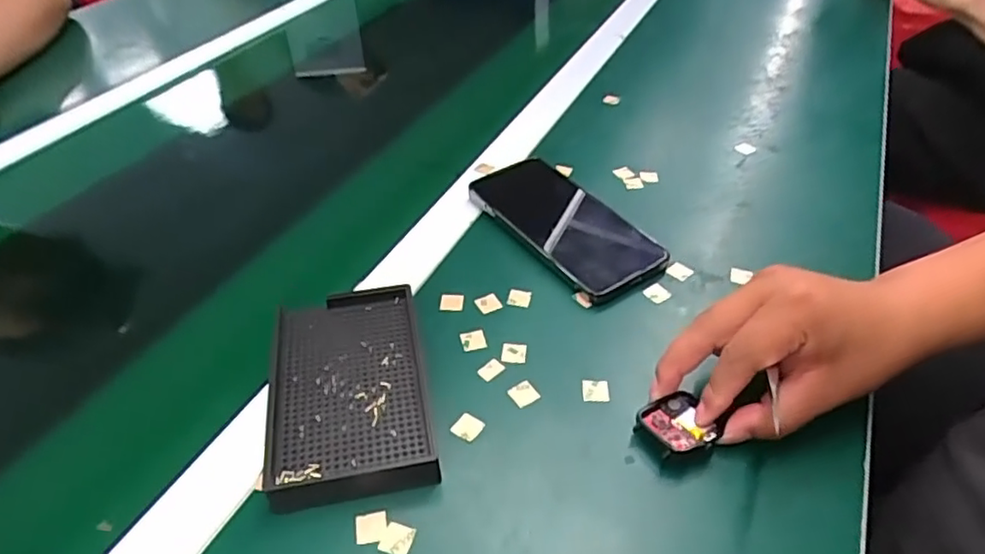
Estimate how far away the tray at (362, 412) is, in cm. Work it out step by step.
Opposite edges: (351, 292), (351, 500)
Real span: about 12.4 cm
Span in pixels = 500 - 292 = 208 px
Focal length: about 620 px
Distance = focal length * real span / span in pixels = 620 * 12.4 / 208 = 37.0 cm
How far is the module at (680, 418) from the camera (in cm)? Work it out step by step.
Opposite edges: (657, 398), (696, 450)
Real span: about 3.7 cm
Span in pixels = sqrt((696 - 657)^2 + (450 - 398)^2) = 65 px
Distance = focal length * real span / span in pixels = 620 * 3.7 / 65 = 35.3 cm
